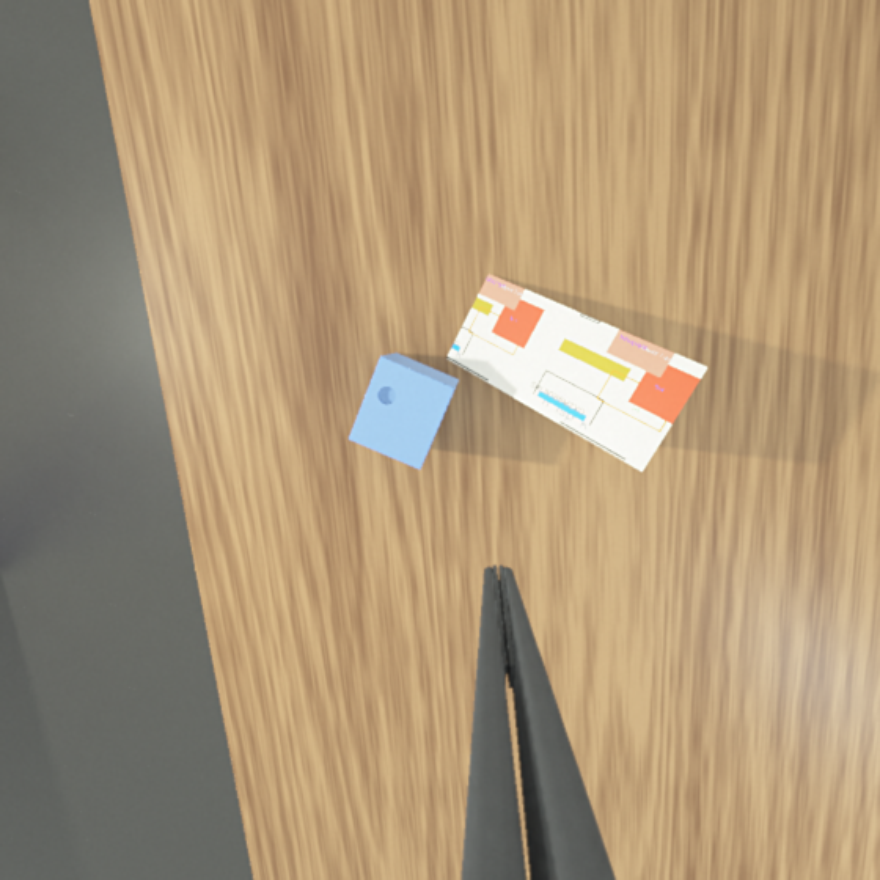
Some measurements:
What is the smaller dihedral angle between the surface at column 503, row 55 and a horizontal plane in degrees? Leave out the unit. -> 0
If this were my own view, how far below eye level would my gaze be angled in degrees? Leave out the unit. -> 77
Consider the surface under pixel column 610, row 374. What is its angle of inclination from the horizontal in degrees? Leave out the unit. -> 34
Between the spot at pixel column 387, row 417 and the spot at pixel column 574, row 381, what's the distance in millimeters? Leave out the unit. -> 134
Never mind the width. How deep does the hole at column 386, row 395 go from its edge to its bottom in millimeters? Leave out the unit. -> 5
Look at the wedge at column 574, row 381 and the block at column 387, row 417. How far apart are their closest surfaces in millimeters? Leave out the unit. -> 11
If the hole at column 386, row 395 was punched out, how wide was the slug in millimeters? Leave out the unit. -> 13
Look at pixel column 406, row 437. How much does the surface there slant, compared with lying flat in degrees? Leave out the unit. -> 0
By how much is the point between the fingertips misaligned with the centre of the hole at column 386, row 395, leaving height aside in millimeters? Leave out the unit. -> 74
